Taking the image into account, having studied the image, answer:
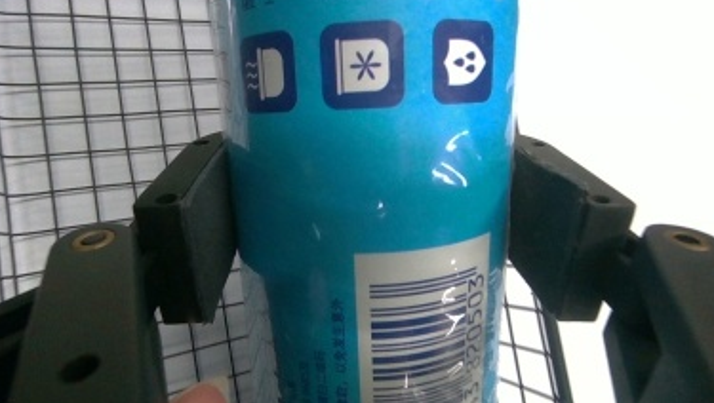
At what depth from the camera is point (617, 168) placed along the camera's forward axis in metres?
0.264

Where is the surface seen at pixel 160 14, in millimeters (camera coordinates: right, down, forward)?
(-80, -76, 164)

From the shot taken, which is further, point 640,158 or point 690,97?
point 690,97

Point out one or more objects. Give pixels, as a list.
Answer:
- tube (372, 162)

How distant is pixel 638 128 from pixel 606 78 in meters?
0.041

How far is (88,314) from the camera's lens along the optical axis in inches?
2.26

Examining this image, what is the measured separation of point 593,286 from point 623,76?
0.254m

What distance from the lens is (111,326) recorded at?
5.6cm

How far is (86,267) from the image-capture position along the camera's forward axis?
66 millimetres

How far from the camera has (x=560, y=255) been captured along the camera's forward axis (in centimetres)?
8.6

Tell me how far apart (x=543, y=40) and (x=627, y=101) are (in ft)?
0.256

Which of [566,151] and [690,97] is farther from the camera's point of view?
[690,97]

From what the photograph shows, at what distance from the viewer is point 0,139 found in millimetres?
133

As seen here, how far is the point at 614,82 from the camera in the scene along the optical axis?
27.3 centimetres

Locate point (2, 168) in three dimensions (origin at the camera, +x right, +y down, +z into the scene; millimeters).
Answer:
(-117, -11, 132)

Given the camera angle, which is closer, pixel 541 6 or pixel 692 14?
pixel 541 6

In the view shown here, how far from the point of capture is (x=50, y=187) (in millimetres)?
137

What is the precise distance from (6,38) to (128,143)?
0.170ft
